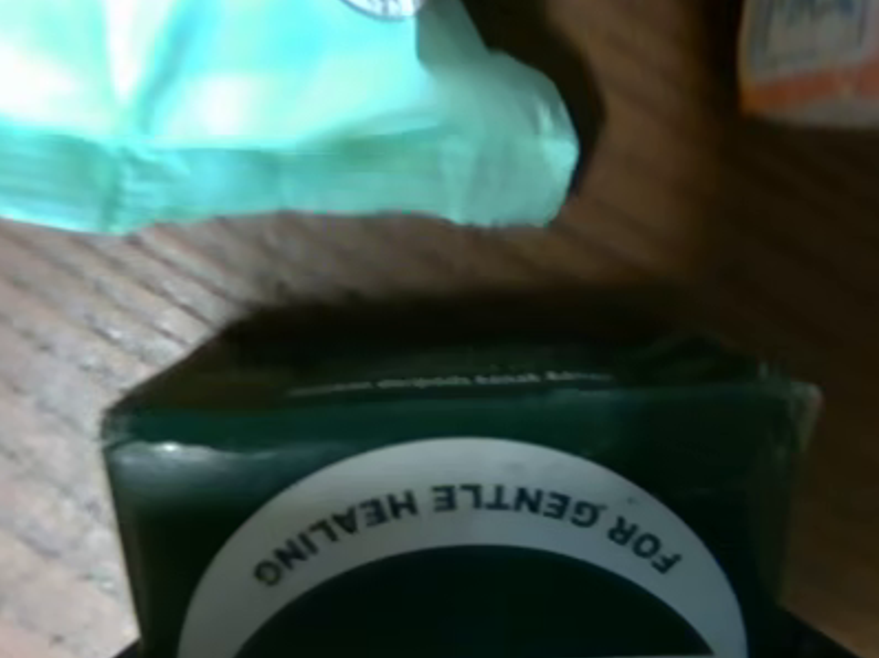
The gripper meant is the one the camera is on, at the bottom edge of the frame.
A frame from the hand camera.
In end-effector coordinates, the vertical delta from the gripper's pointing axis to the dark green Zam-Buk box @ (460,544) is 3.2 cm up.
The z-distance from the camera to the dark green Zam-Buk box @ (460,544) is 6.3 cm.
